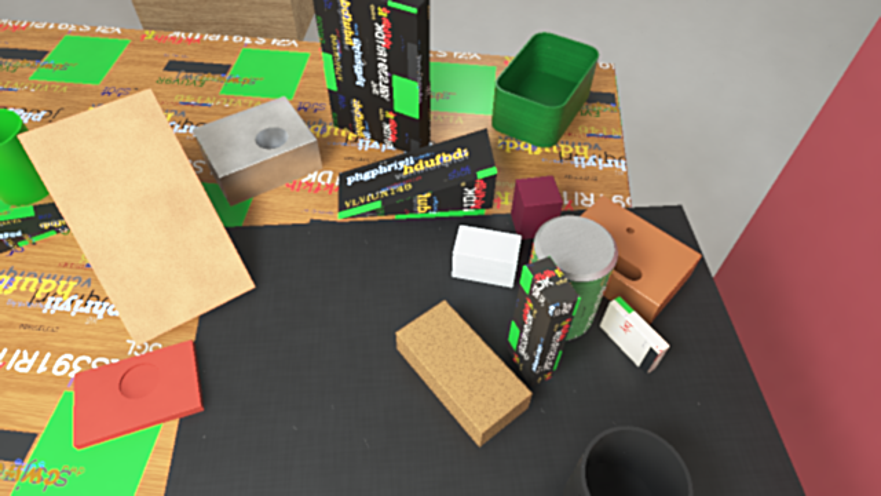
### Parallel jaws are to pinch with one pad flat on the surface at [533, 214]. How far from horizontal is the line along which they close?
0°

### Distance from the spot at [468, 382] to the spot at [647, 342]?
16.9 cm

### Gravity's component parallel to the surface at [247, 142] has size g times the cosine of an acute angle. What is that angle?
90°

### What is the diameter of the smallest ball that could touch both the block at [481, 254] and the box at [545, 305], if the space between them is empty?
6.3 cm

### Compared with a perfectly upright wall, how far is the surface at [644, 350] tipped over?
0°

